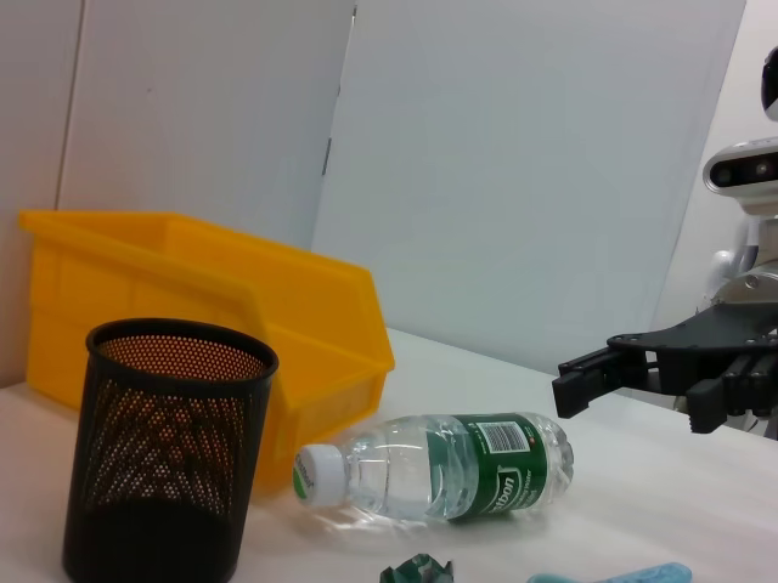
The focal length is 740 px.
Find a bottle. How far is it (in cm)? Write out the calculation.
Position in the image: (426, 467)
Endpoints: (431, 415), (434, 517)
Size in pixels = sqrt((434 - 431)^2 + (517 - 415)^2) = 102 px
Actual size: about 5.9 cm
Depth = focal length * actual size / size in pixels = 740 * 5.9 / 102 = 42.8 cm
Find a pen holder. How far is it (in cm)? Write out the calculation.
Position in the image: (176, 389)
Endpoints: (77, 445), (255, 465)
Size in pixels = sqrt((255 - 77)^2 + (465 - 445)^2) = 179 px
Actual size: about 7.5 cm
Depth = focal length * actual size / size in pixels = 740 * 7.5 / 179 = 31.0 cm
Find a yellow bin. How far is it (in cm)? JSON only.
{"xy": [103, 266], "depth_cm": 45.7}
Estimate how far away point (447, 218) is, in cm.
87.8
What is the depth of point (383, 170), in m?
0.89
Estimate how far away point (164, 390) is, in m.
0.30
